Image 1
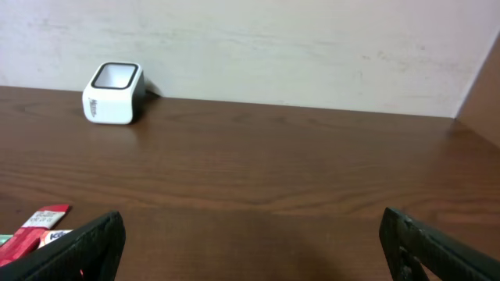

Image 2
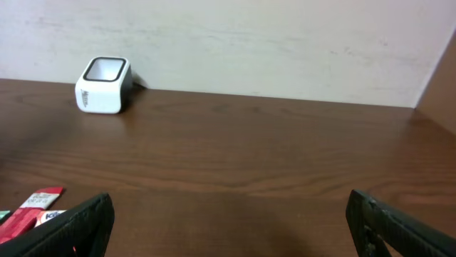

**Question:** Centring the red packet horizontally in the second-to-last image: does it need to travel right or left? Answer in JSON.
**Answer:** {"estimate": "right"}

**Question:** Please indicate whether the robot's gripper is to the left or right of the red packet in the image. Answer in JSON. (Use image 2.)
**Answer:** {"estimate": "right"}

